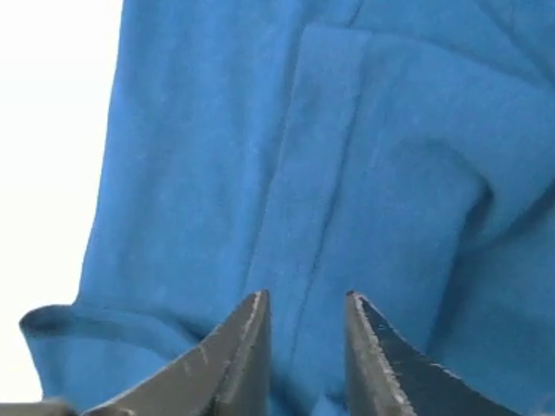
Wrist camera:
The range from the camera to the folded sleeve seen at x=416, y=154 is 20.0 centimeters.
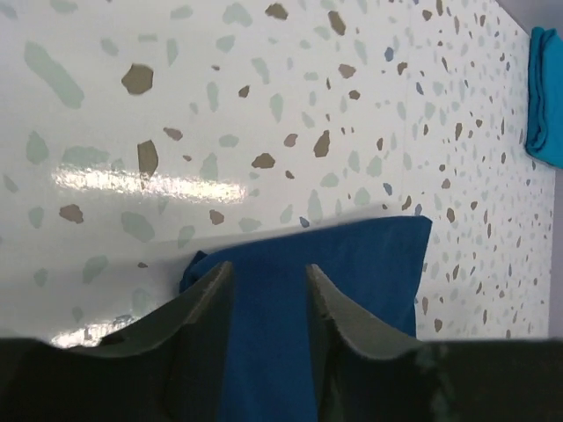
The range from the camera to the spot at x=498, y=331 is 50.0 centimeters.
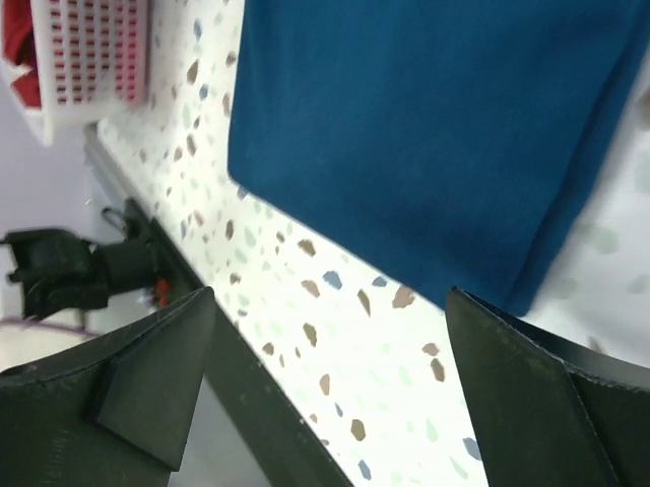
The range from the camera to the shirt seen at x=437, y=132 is 18.2 centimeters.
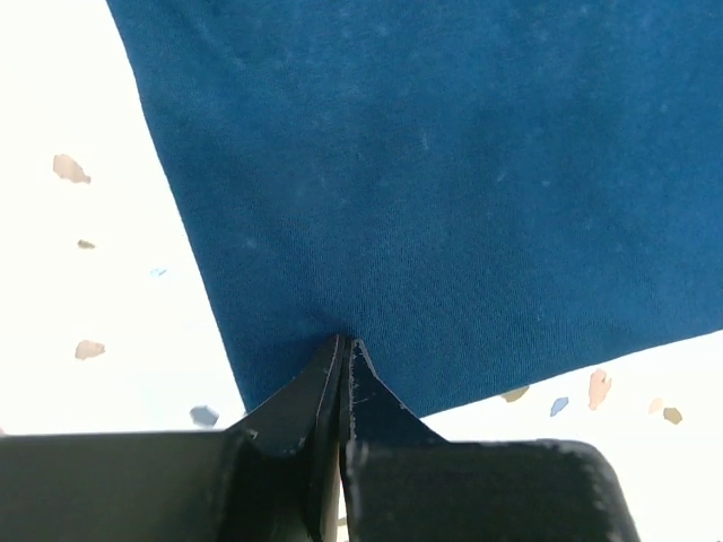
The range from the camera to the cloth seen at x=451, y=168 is 14.5 centimeters.
